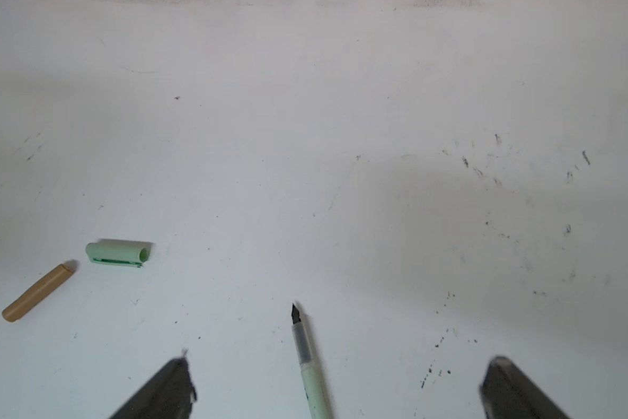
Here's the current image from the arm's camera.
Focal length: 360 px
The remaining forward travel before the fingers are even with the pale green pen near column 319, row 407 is 9 cm.
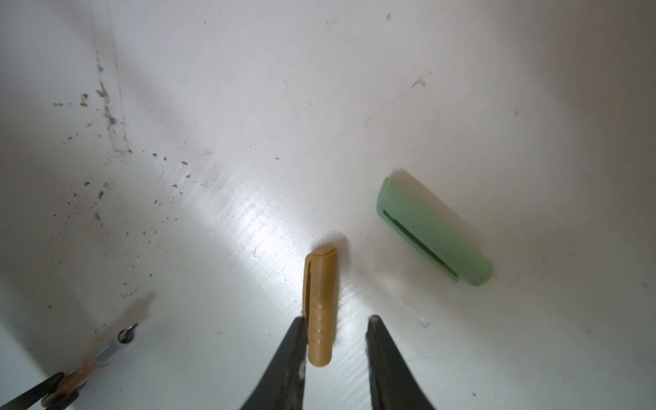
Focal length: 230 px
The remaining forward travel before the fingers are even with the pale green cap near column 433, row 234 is 2 cm.
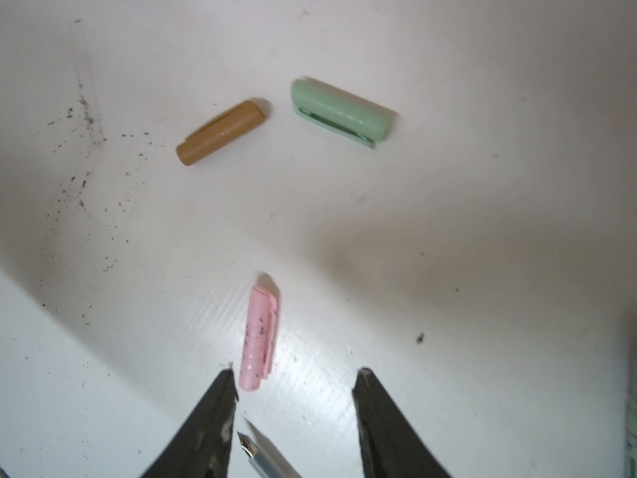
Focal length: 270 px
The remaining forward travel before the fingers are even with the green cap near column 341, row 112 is 9 cm.
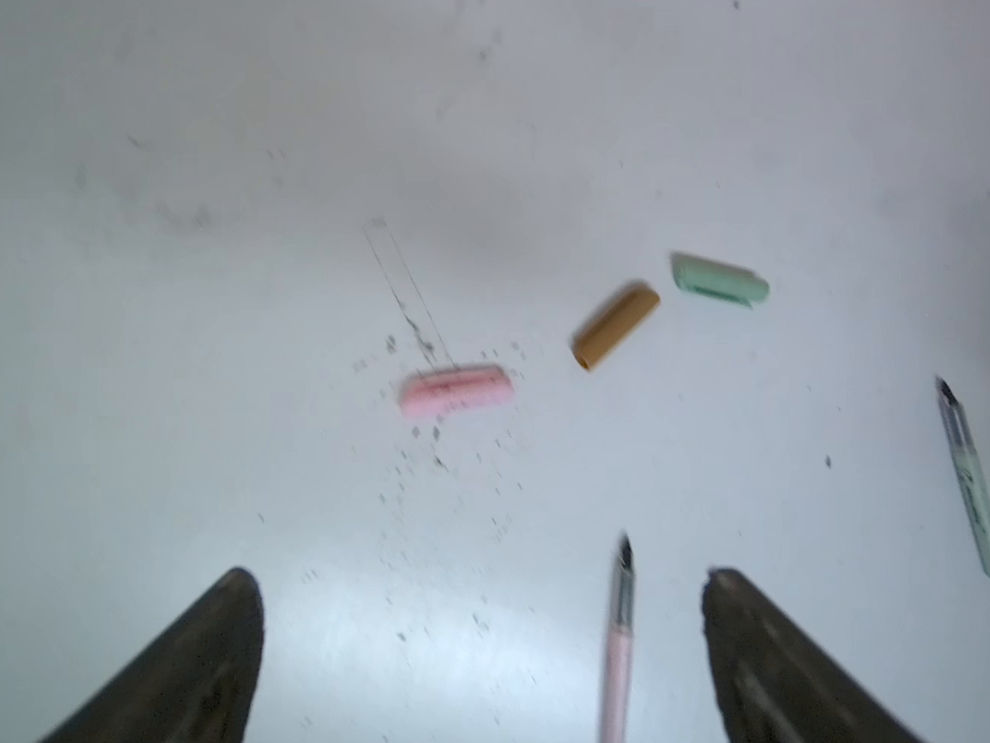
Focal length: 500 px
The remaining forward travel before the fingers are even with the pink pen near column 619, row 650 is 11 cm.
